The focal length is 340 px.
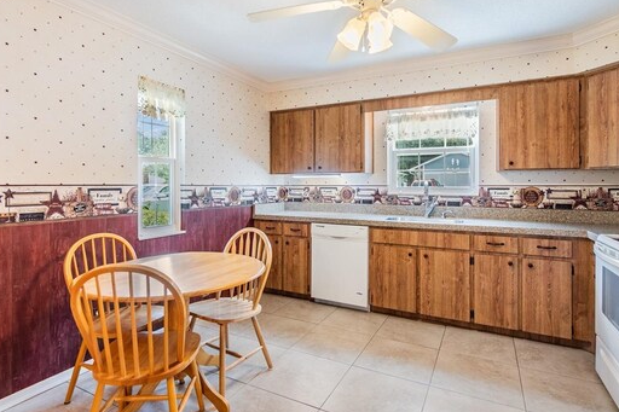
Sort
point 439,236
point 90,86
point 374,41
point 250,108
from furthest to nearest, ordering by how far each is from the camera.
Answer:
point 250,108 > point 439,236 > point 90,86 > point 374,41

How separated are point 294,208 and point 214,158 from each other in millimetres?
1382

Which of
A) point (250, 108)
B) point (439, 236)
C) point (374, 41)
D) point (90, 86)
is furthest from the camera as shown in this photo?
point (250, 108)

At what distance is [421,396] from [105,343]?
176cm

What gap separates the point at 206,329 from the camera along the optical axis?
3.15 meters

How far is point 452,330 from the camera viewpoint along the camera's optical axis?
9.97 ft

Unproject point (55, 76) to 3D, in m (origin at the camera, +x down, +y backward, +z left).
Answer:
(-0.87, -2.27, 1.69)

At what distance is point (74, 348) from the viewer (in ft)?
7.93

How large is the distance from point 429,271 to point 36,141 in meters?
3.17

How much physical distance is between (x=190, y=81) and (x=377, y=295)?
2.80 m

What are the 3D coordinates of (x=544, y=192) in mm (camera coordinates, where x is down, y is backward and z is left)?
(-130, -3173, -2219)

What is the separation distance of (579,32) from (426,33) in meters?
1.74

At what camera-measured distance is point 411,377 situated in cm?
232

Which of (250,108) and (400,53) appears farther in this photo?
(250,108)

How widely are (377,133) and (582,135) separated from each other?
1.92 meters

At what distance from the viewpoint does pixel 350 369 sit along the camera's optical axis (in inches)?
95.9

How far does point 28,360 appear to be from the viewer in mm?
2187

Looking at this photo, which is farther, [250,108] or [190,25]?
[250,108]

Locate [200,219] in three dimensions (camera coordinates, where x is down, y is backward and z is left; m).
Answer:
(0.13, -3.47, 1.10)

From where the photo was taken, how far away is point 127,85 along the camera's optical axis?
2.74 metres

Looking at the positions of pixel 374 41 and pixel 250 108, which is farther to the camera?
pixel 250 108

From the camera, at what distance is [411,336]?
2.93 metres

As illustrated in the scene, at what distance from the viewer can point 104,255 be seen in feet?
7.83
